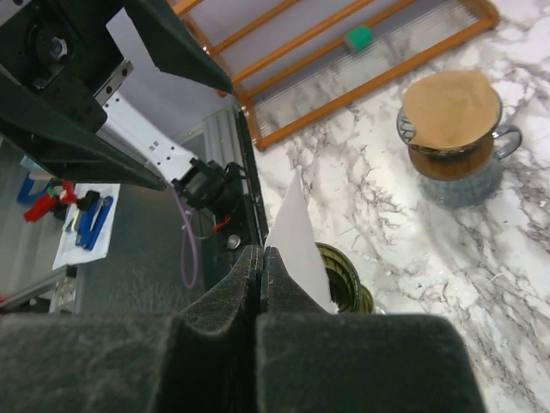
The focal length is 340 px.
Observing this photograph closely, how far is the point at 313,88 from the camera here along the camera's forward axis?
2.431 feet

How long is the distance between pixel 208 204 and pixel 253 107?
0.29 meters

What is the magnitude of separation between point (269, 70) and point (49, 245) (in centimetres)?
235.5

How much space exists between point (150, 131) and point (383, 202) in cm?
40.0

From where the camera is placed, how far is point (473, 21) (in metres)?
0.62

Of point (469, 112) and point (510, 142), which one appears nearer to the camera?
point (469, 112)

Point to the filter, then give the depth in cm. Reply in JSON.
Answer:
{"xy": [296, 237], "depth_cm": 20.2}

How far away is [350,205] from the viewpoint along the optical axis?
22.77 inches

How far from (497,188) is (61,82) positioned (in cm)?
53.0

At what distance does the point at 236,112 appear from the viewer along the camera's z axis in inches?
32.79

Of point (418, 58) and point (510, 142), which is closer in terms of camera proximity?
point (510, 142)

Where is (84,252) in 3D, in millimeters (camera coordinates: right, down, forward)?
(-492, 111, 852)

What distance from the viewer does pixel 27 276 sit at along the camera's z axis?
7.739 feet

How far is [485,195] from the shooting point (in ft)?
1.53

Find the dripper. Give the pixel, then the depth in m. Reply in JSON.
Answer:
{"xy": [348, 288], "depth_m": 0.333}

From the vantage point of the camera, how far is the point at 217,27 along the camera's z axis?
0.67 m

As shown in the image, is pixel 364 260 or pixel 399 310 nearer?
pixel 399 310

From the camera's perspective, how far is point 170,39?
0.24 meters

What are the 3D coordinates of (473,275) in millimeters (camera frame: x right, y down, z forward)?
(263, 90, 449)
